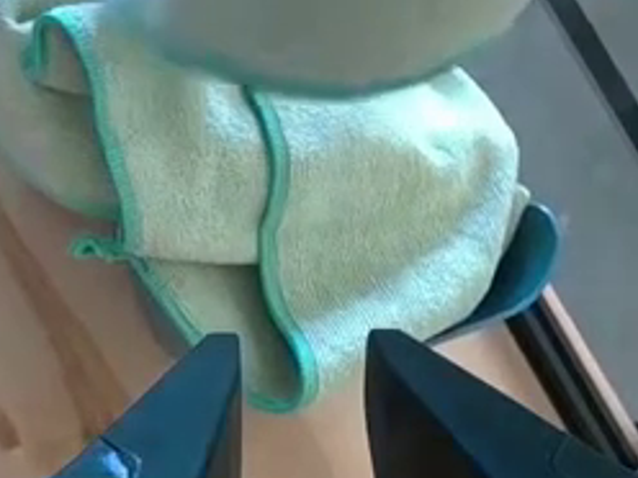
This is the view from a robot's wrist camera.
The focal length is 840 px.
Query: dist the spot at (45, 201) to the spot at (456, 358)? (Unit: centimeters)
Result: Approximately 24.5 cm.
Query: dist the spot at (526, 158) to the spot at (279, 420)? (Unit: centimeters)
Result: Approximately 131.5 cm.
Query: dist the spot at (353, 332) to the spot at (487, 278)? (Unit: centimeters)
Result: Approximately 7.9 cm.
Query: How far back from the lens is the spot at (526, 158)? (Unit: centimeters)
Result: Estimated at 166.2 cm.
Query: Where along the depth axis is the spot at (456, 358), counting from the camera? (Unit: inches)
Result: Maybe 19.2 in.
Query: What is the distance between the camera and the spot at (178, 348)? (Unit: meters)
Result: I'd estimate 0.431 m.
